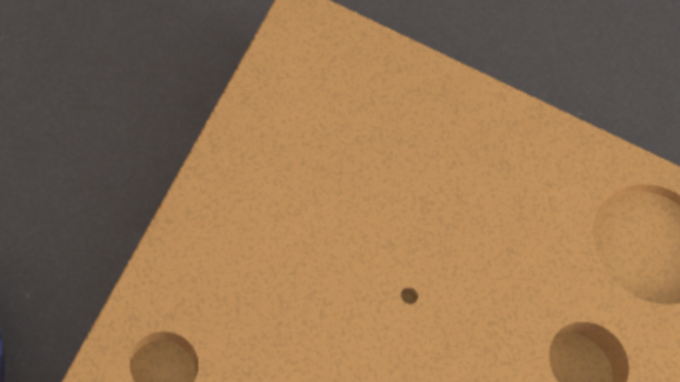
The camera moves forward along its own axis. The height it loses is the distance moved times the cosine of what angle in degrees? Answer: 28
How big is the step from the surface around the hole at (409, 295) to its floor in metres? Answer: 0.004
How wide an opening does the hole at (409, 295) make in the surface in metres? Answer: 0.005
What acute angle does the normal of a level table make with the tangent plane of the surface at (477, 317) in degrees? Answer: 90
